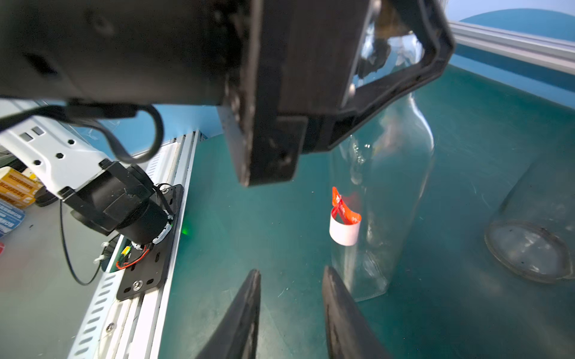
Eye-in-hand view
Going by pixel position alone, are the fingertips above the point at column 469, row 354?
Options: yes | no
yes
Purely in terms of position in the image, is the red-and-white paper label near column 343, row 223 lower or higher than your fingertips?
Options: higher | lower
higher
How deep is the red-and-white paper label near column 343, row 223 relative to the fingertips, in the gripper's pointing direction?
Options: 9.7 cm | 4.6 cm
4.6 cm
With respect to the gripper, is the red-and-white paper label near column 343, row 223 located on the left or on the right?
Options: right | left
right
